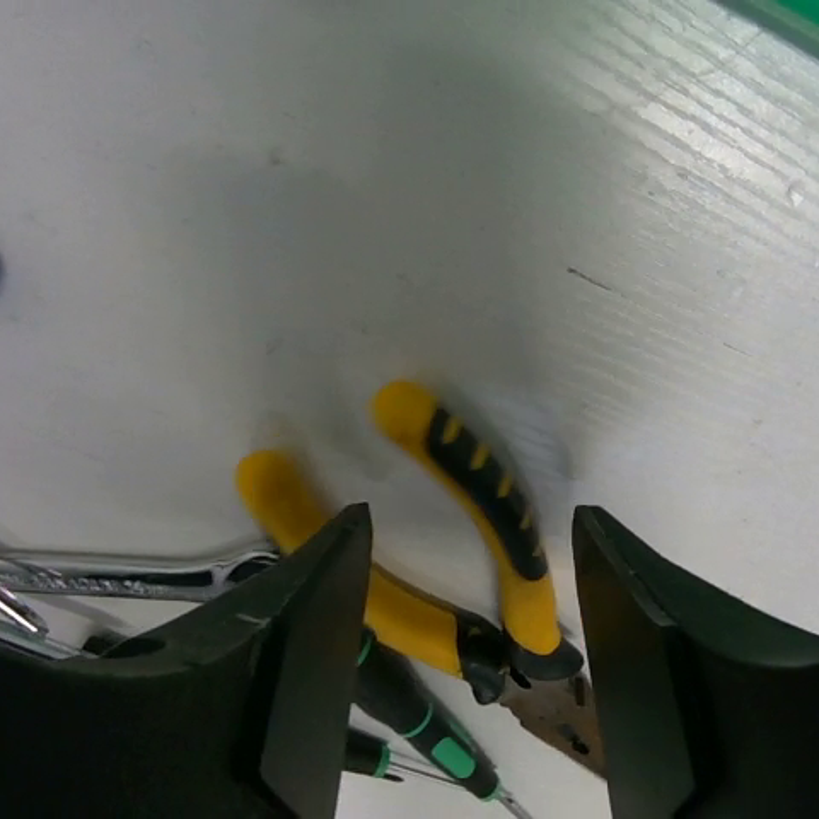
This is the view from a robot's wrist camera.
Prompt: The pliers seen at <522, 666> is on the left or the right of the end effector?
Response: Right

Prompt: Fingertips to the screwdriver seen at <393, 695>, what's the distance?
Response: 6.6 cm

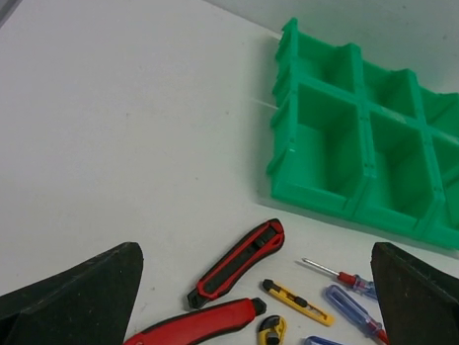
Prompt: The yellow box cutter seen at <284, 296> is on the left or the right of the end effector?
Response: Right

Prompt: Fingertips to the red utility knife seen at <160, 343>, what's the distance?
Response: 25.8 cm

